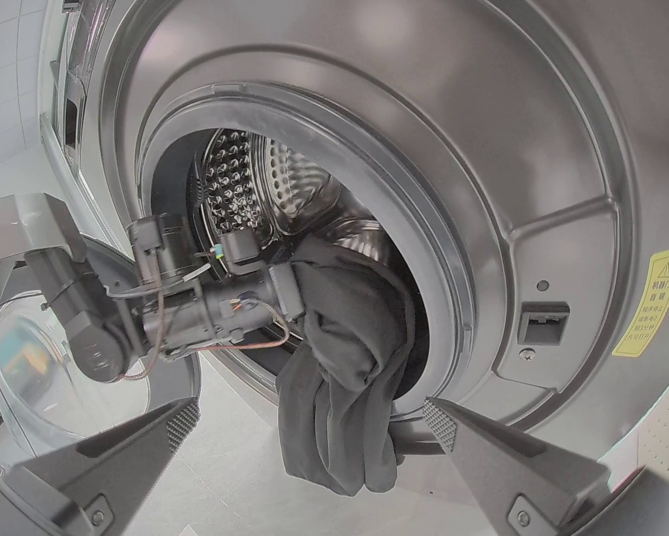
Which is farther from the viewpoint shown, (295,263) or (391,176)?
(295,263)

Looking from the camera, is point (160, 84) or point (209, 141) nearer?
point (160, 84)

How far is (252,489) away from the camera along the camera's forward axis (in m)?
0.414

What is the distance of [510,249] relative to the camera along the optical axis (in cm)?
8.4

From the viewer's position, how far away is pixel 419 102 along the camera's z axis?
7.1 cm

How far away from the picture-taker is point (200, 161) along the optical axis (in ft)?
0.688

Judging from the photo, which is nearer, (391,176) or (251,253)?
(391,176)

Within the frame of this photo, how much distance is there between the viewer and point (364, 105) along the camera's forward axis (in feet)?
0.261

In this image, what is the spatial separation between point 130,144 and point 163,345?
181 mm

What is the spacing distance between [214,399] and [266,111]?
87.9 centimetres

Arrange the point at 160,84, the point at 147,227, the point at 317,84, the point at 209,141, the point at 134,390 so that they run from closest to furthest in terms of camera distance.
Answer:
the point at 317,84 → the point at 160,84 → the point at 147,227 → the point at 209,141 → the point at 134,390

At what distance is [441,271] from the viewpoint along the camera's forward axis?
0.100 metres

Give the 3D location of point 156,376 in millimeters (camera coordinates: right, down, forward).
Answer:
(-268, 167, 287)

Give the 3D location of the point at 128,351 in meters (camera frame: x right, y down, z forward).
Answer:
(-0.168, 0.068, 0.149)

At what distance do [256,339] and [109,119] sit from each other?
315 mm

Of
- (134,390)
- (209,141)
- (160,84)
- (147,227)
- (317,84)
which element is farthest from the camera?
(134,390)

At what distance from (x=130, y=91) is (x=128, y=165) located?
0.267 ft

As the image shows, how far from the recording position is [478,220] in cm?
8.5

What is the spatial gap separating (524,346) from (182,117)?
0.219 meters

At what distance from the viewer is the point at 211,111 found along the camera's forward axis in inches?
3.90

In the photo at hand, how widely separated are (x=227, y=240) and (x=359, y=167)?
157 millimetres

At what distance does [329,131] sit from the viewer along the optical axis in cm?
8.6

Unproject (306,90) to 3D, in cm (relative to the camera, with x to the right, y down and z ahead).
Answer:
(-0.9, -7.1, 8.4)
